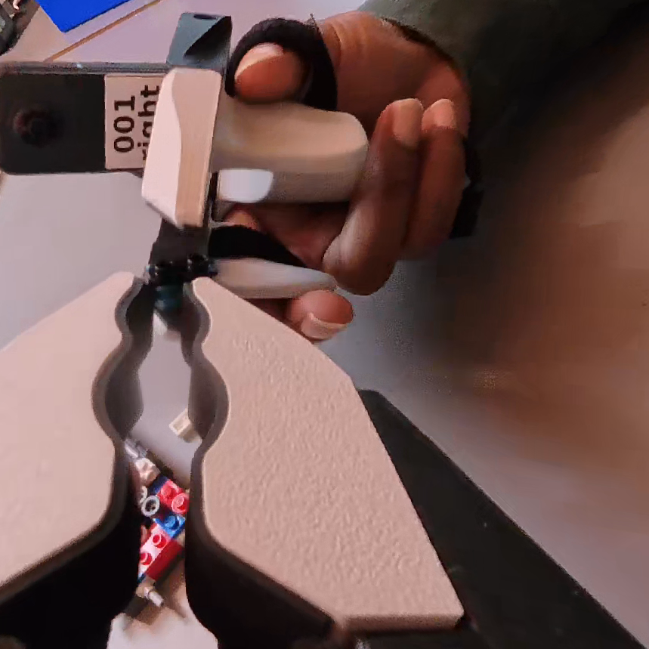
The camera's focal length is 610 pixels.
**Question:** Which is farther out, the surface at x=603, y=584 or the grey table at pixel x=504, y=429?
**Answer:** grey table at pixel x=504, y=429

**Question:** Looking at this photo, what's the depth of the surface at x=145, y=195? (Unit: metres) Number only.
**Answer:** 0.139

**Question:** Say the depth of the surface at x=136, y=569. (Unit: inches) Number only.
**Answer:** 3.1

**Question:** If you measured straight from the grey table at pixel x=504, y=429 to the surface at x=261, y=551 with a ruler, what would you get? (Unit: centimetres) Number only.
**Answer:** 17.1

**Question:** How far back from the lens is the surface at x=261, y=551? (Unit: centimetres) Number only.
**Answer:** 6.9

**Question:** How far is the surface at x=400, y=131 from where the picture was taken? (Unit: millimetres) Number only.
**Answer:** 207

